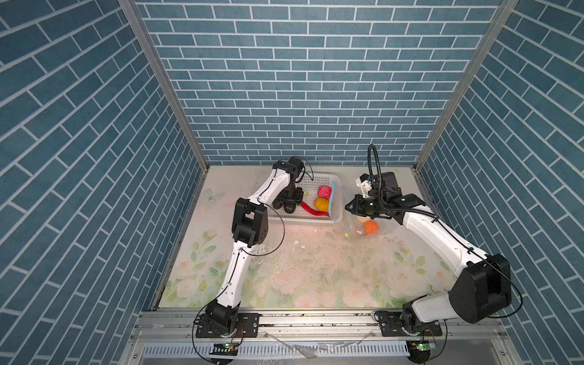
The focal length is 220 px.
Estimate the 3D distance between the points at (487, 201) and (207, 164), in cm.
129.7
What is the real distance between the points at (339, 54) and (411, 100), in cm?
38.9
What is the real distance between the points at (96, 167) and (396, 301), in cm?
103.4
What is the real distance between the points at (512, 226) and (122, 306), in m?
1.250
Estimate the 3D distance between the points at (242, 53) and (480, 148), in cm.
95.8
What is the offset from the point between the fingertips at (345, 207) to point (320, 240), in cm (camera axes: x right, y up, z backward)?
-8.6, -15.4, -11.6
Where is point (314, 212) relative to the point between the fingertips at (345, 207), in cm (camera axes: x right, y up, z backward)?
-10.6, -4.2, -17.8
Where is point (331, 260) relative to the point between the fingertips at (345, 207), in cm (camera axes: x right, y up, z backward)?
-4.5, -22.1, -6.4
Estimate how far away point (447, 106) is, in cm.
99.3
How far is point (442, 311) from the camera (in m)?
0.548
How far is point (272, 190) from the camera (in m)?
0.696
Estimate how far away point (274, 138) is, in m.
1.129
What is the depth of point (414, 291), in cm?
83.6
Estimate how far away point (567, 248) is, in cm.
56.5
